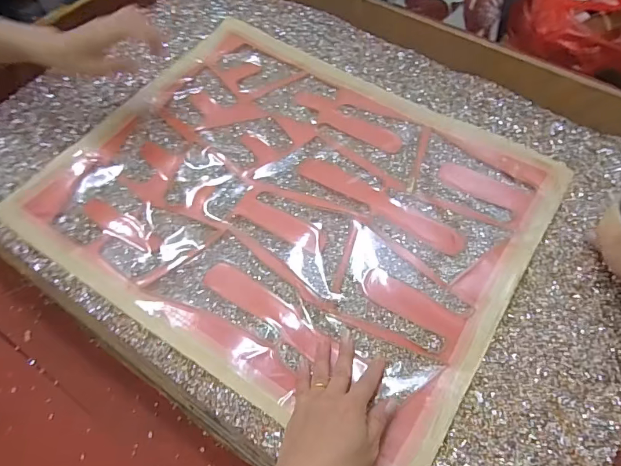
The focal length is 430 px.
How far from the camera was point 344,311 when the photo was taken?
0.463m

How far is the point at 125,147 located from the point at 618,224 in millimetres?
611

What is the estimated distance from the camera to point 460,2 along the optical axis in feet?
2.602

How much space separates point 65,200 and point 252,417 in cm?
36.5

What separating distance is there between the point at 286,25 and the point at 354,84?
16.4 cm

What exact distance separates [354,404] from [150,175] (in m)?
0.393

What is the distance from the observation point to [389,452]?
384 millimetres

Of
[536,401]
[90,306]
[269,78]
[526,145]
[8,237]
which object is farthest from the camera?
[269,78]

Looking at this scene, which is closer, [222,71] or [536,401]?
[536,401]

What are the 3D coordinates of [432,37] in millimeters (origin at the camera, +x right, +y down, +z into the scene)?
(181, -285, 653)

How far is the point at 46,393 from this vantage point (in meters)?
0.436

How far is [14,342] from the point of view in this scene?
1.519ft

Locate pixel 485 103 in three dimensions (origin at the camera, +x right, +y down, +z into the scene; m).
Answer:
(0.250, -0.182, 0.619)

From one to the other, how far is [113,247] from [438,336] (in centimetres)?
38.6

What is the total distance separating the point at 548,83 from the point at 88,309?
63.9cm

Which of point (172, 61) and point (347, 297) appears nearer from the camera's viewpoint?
point (347, 297)

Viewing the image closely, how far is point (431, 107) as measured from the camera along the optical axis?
636mm

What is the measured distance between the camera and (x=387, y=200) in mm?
544

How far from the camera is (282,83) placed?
2.201 feet

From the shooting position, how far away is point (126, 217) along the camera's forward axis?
0.534 m

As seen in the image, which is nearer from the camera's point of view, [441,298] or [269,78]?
[441,298]

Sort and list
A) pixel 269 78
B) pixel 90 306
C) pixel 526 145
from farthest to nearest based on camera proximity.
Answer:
pixel 269 78 > pixel 526 145 > pixel 90 306

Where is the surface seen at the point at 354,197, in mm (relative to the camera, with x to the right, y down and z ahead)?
(58, -44, 553)
